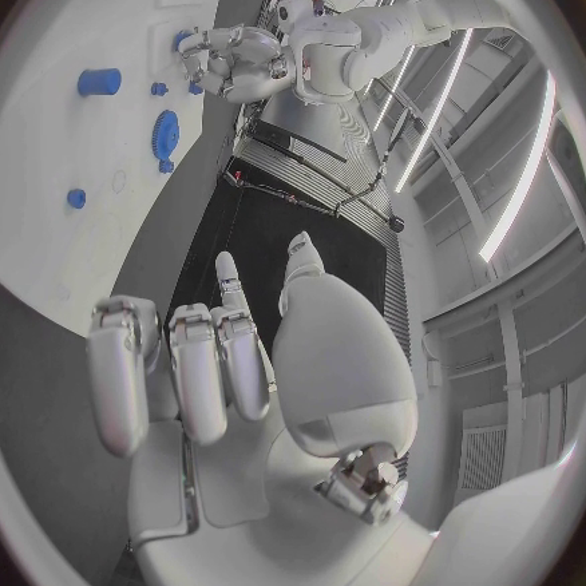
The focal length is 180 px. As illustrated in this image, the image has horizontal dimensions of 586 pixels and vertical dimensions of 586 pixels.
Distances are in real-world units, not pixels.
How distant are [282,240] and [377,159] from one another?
109.35 inches

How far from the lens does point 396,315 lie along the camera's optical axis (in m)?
1.590

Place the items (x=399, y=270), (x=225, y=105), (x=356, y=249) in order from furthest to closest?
(x=399, y=270) > (x=356, y=249) > (x=225, y=105)

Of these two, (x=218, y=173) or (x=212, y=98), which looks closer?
(x=212, y=98)

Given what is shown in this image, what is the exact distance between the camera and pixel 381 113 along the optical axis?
3.298 meters

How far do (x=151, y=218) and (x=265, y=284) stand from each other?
71.2cm

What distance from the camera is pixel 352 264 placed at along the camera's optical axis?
1.213 meters

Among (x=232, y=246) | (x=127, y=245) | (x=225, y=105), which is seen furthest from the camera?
(x=232, y=246)

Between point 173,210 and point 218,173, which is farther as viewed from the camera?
point 218,173

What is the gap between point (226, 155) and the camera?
65.2 cm

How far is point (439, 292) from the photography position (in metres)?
2.155

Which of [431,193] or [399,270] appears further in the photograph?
[431,193]

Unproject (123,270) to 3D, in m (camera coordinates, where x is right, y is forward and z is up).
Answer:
(-0.256, 0.198, 0.024)

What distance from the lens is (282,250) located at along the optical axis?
3.349ft

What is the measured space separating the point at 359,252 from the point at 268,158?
0.832 metres

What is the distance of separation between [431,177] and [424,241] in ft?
3.738

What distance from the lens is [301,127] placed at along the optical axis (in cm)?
58.9

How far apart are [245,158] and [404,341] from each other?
1.847 m

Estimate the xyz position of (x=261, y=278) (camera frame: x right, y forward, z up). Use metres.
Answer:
(-0.167, 0.945, 0.060)

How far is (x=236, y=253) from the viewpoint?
91.9 centimetres

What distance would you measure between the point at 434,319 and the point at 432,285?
21.94 inches

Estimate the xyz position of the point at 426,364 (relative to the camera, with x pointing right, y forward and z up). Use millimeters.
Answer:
(1512, 1678, -658)

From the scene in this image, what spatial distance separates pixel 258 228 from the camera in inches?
39.34
